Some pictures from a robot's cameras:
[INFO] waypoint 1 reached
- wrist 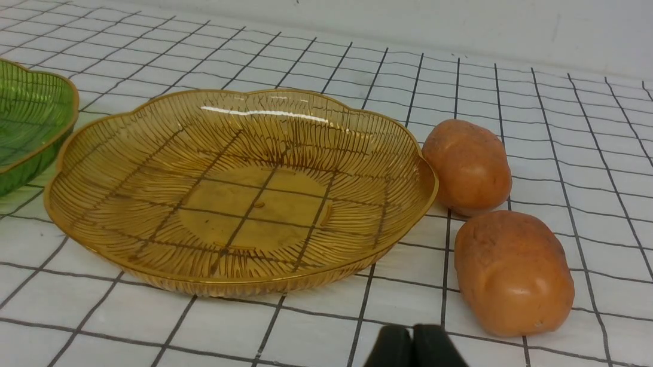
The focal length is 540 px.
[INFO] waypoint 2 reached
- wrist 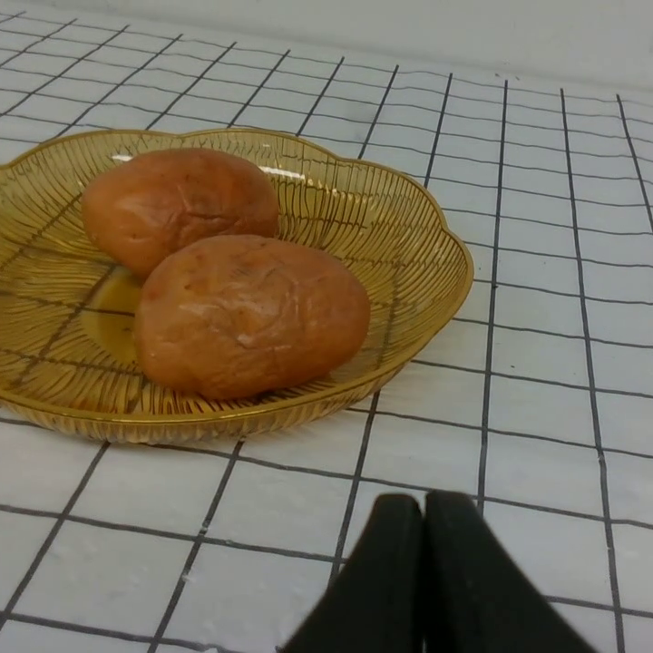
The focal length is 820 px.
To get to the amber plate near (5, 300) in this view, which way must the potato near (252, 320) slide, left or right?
left

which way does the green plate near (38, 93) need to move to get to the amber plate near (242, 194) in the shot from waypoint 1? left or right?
right

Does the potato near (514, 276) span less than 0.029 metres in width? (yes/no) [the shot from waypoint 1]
no

